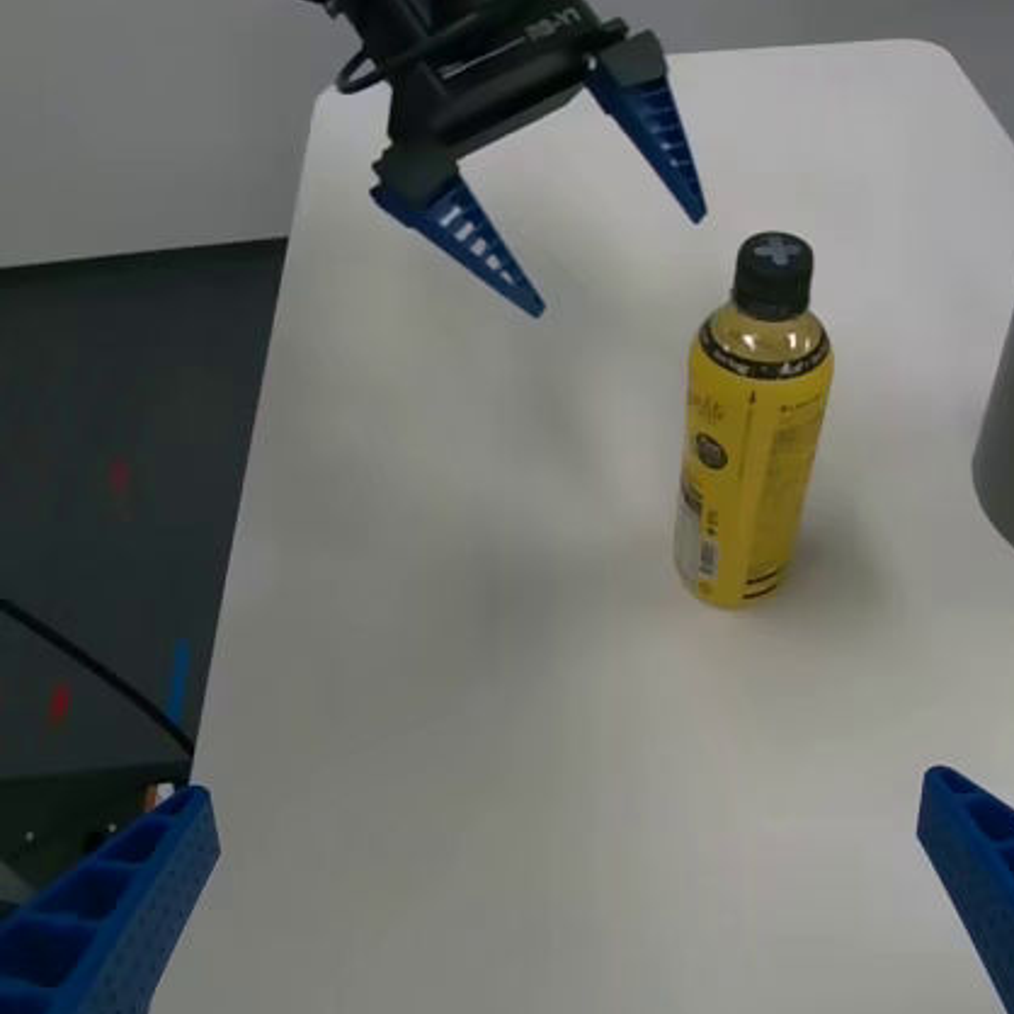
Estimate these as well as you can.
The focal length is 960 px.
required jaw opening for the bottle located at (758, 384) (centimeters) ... 5.6
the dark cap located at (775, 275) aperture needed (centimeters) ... 2.8
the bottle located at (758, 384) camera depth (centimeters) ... 37.3
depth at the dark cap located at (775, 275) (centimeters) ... 35.1
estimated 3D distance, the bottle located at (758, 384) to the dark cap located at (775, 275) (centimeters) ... 4.3
